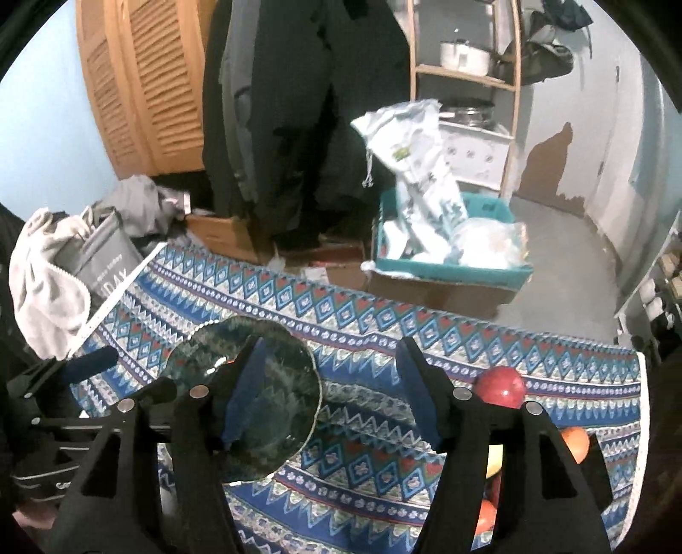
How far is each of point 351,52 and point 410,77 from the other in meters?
0.202

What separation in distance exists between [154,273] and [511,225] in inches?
29.92

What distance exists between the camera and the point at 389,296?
572mm

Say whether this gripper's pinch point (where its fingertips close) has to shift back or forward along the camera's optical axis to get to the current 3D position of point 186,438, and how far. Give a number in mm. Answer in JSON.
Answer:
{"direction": "back", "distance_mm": 73}

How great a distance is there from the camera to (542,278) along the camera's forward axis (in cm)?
84.9

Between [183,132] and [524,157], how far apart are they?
167.6 centimetres

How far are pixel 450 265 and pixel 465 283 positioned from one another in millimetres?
60

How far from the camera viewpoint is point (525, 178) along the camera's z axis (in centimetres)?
118.8

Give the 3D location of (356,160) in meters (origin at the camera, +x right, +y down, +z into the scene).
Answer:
(0.058, -0.255, 0.543)

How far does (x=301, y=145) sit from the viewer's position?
0.509m

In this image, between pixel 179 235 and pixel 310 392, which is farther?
pixel 179 235

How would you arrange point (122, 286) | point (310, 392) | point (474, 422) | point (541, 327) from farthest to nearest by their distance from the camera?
point (541, 327)
point (122, 286)
point (310, 392)
point (474, 422)

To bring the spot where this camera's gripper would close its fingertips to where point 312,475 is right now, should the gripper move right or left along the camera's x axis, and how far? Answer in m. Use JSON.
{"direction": "left", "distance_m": 0.021}

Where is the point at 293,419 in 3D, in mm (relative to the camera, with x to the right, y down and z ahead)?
(-46, 182, 298)

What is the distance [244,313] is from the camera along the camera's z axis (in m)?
0.433

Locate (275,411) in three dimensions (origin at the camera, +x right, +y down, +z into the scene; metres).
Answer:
(-0.074, 0.182, 0.316)

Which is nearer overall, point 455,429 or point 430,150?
point 455,429

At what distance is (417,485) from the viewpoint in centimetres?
22.3

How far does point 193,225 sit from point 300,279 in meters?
0.743

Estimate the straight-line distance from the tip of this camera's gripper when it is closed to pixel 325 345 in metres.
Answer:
0.257

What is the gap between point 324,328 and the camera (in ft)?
1.293

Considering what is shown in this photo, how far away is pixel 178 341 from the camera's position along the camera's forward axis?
404 mm

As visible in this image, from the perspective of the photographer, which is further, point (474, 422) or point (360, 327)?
point (360, 327)

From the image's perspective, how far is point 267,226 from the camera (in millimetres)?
632

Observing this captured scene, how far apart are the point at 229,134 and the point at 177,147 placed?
33.1 cm

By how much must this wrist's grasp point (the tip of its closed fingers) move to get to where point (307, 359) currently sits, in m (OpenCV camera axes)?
(-0.029, 0.068, 0.189)

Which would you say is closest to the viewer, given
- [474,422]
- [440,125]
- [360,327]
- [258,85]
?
[474,422]
